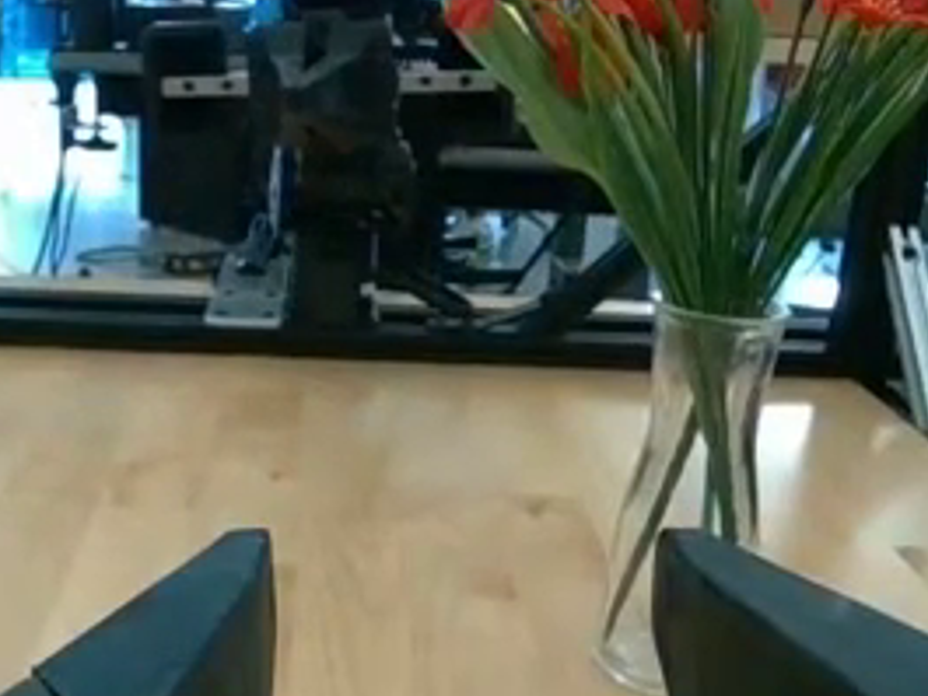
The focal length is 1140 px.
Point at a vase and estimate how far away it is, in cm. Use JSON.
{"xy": [691, 491], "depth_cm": 40.9}
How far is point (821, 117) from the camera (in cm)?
36.8
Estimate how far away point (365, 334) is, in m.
0.776
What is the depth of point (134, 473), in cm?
59.0
